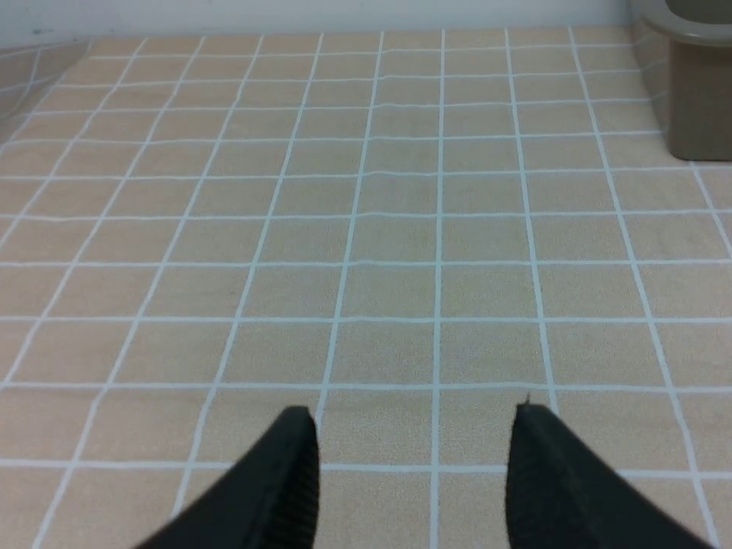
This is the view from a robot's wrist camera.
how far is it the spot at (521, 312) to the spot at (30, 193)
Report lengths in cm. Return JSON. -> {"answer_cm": 28.1}
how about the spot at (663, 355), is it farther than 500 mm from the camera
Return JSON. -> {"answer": false}
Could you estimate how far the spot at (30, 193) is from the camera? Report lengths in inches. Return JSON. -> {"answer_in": 15.8}
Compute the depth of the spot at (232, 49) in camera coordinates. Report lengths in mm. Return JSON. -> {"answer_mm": 524}
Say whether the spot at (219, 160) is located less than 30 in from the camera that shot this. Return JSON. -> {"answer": true}
